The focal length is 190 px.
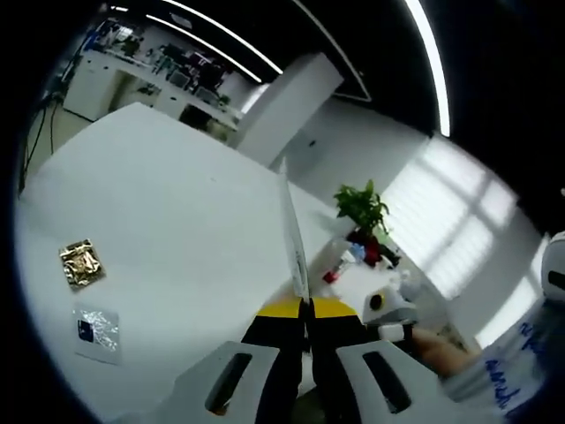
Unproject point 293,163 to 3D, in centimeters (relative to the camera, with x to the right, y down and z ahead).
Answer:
(-13.0, -100.1, 337.7)

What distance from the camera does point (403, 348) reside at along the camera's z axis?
15.4 centimetres

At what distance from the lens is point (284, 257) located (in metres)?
0.484

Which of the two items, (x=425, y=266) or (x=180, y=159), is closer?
(x=180, y=159)

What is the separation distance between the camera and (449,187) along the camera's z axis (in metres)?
1.938

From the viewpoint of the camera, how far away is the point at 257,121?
2.370 meters

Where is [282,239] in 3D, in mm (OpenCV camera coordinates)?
(-56, 66, 559)

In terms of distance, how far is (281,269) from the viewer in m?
0.425

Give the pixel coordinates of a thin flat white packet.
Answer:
[294, 238]

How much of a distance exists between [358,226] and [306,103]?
7.531 feet

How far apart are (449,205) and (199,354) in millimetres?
2758

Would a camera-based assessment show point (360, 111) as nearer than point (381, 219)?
No

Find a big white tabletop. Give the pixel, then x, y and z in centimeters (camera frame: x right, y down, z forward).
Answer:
(177, 203), at (-26.4, -3.0, 33.6)

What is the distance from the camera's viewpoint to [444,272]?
5.811 ft

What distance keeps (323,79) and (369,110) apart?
1.073 metres

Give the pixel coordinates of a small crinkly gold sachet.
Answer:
(80,262)

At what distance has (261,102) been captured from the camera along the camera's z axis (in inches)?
95.62

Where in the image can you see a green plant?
(362, 208)

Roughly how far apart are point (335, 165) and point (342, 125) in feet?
2.730

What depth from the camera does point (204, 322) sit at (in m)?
0.194

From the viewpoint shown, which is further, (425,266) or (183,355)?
(425,266)

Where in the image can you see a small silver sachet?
[95,331]
